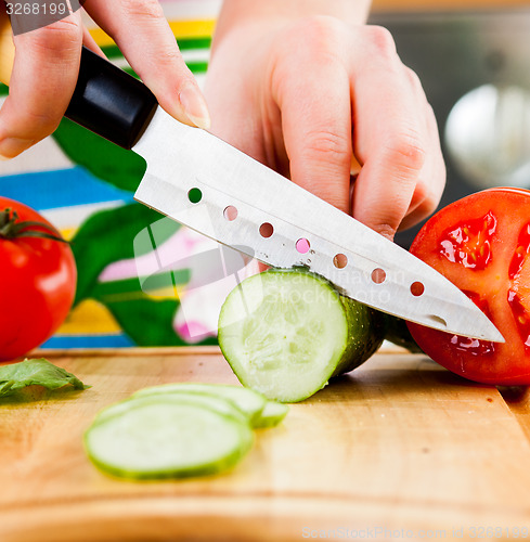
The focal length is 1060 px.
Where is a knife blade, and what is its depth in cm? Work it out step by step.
Position in the image: (292, 228)
Edges: (136, 146), (500, 338)
Size in the image = √((500 - 136)² + (338 - 146)²) = 412 px
True size ≈ 12.9 cm
Depth = focal length · true size / size in the image = 1060 · 12.9 / 412 = 33.2 cm
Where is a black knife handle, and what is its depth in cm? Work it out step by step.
Position in the image: (111, 101)
Edges: (80, 65), (141, 134)
Size in the image = √((141 - 80)² + (134 - 65)²) = 92 px
True size ≈ 2.9 cm
Depth = focal length · true size / size in the image = 1060 · 2.9 / 92 = 33.4 cm
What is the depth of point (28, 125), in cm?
31.9
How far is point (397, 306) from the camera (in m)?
0.330
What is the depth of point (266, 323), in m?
0.323
